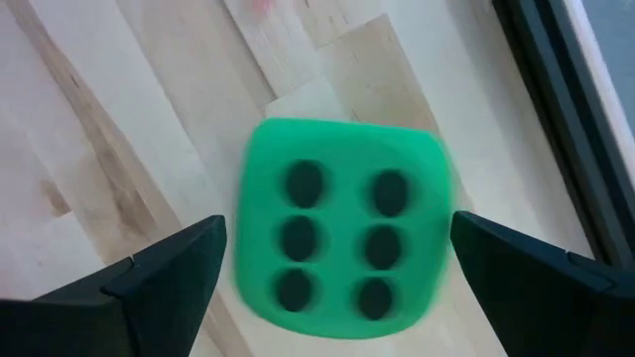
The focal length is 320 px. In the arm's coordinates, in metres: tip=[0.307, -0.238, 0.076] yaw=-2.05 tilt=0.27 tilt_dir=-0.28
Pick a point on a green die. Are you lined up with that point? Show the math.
Green die: at (342, 219)
Spot straight below the gripper: (346, 231)
Error right in the image ≈ -0.002 m
Error up in the image ≈ 0.004 m
Image right, in the arm's axes = (cos(yaw), sin(yaw)) = (cos(-2.05), sin(-2.05)) = (-0.461, -0.887)
Image up, in the arm's axes = (-sin(yaw), cos(yaw)) = (0.887, -0.461)
Move = error right × image right + error up × image up = -0.002 × (-0.461, -0.887) + 0.004 × (0.887, -0.461) = (0.004, 0.000) m
Goal = tip + move = (0.307, -0.238) + (0.004, 0.000) = (0.311, -0.238) m
Length of the move = √(0.004² + 0.000²) = 0.004 m
Lined up (within 0.02 m)? 0.004 < 0.02, so yes
